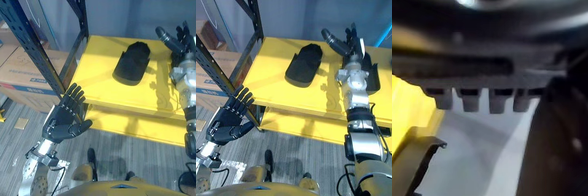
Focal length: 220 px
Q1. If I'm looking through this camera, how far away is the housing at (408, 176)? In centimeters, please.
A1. Roughly 33.0 centimeters.

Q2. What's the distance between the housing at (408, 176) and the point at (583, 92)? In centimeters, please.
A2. 34.2 centimeters or so.

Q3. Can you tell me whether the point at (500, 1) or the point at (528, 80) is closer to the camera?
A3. The point at (500, 1), I think.

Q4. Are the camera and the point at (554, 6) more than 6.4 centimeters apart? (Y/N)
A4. N.

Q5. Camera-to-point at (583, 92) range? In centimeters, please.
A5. Roughly 4.8 centimeters.

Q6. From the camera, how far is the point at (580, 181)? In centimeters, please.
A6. Roughly 4.3 centimeters.

